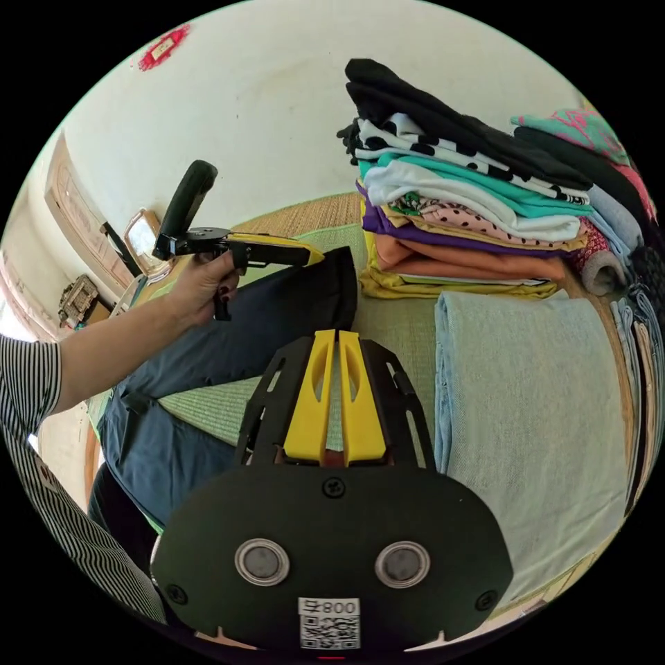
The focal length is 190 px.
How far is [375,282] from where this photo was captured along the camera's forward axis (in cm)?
28.5

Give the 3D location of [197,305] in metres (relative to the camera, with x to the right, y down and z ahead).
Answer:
(-0.161, -0.039, 0.193)

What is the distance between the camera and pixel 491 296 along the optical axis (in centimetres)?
17.3

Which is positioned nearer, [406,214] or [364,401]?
[364,401]

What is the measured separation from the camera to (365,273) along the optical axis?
0.963 feet

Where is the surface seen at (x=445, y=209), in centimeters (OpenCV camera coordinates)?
(10.7, -12.6, 14.6)

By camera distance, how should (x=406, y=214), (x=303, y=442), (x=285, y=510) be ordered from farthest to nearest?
(x=406, y=214) > (x=303, y=442) > (x=285, y=510)

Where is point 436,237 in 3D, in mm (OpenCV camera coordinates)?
(111, -111, 179)

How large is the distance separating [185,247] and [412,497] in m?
0.257

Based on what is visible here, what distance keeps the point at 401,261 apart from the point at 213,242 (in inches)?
8.69

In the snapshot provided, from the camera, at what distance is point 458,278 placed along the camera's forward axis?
215 mm

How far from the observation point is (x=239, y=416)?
26.3 cm

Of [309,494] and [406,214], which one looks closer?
[309,494]

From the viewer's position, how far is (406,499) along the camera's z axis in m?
0.041

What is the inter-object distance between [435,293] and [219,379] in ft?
1.254

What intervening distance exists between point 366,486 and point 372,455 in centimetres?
1.4

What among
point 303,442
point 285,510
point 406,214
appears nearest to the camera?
point 285,510

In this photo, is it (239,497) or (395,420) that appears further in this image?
(395,420)

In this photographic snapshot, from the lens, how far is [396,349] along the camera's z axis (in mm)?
242

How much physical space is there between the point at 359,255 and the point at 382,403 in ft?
1.057

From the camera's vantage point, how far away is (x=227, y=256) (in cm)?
17.9

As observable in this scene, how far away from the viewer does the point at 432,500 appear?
0.039 meters
